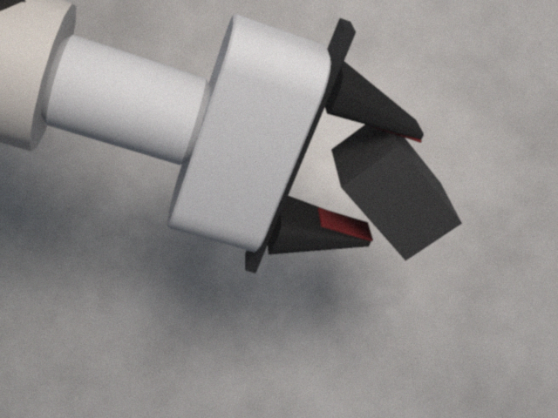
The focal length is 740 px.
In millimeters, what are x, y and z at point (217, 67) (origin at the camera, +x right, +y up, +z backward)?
(-27, 62, -324)

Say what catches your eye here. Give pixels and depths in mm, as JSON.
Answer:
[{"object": "block", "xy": [394, 189], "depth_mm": 334}]

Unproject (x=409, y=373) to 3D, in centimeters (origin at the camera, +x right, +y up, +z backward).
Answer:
(10.7, -13.5, -60.3)

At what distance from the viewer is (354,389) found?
1.974ft

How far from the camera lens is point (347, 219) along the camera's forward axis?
0.370 m

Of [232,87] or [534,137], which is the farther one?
[534,137]

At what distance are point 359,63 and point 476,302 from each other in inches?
8.73

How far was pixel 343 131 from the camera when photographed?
61.5 centimetres

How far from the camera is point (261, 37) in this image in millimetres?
306

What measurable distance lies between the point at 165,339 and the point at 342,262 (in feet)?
0.521

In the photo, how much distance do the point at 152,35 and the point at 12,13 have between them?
1.100ft

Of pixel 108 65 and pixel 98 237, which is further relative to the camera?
pixel 98 237

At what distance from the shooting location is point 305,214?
14.22 inches

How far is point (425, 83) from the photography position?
0.618m

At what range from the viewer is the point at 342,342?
0.604 m

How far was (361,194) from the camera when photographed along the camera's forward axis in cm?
33.4

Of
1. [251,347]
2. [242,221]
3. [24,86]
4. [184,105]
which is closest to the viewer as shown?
[24,86]

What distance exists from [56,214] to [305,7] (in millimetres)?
272
